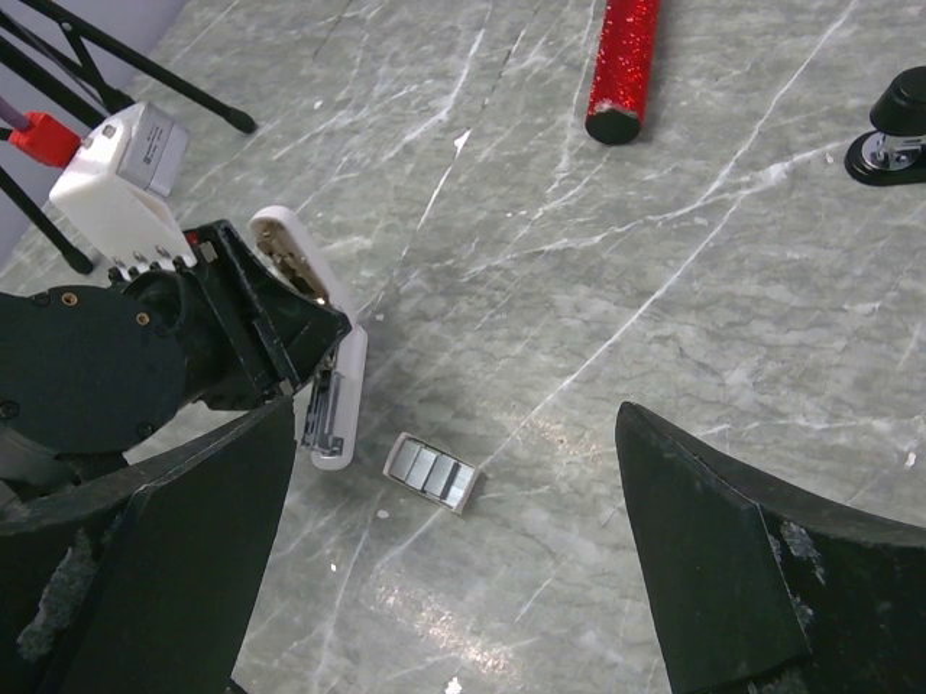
How far off are the gripper fingertips from the stapler at <889, 155>, in cm? No need to be exact. Reply in plain English.
Answer:
The stapler at <889, 155> lies roughly 33 cm from the fingertips.
the red tube at <615, 116> less than 10 cm from the end effector fingertips
Answer:
No
